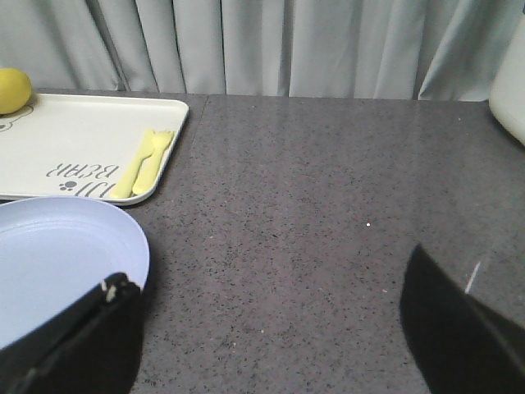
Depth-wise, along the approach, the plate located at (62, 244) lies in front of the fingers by 11 in.
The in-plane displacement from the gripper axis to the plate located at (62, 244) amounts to 8 in left and 5 in down.
